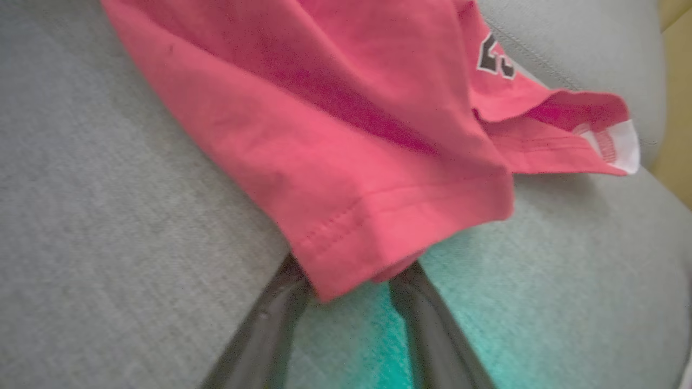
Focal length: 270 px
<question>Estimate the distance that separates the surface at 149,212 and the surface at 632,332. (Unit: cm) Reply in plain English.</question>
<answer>The distance from the surface at 149,212 to the surface at 632,332 is 21.2 cm.</answer>
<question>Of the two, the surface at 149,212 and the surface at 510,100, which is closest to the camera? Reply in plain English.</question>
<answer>Of the surface at 149,212 and the surface at 510,100, nearest the camera position is the surface at 149,212.</answer>
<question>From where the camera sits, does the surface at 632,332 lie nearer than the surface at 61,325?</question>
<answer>no</answer>
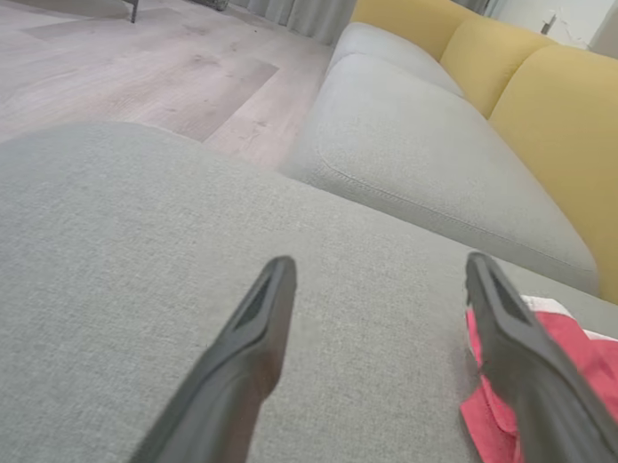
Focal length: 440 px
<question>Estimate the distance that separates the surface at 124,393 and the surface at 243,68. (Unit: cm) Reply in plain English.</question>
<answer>The distance from the surface at 124,393 to the surface at 243,68 is 207.2 cm.</answer>
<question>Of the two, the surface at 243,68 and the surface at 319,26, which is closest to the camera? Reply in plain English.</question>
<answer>Of the surface at 243,68 and the surface at 319,26, nearest the camera position is the surface at 243,68.</answer>
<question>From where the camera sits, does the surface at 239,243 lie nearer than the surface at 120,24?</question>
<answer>yes</answer>
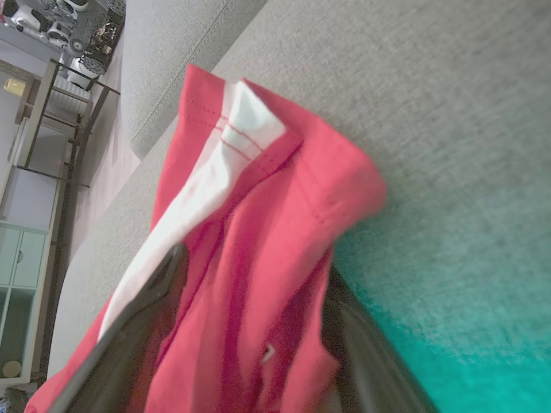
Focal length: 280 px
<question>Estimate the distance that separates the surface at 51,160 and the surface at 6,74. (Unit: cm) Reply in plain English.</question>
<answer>The distance from the surface at 51,160 to the surface at 6,74 is 131.2 cm.</answer>
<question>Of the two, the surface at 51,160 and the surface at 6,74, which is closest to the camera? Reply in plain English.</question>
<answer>Of the surface at 51,160 and the surface at 6,74, nearest the camera position is the surface at 51,160.</answer>
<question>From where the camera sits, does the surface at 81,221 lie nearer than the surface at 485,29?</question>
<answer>no</answer>
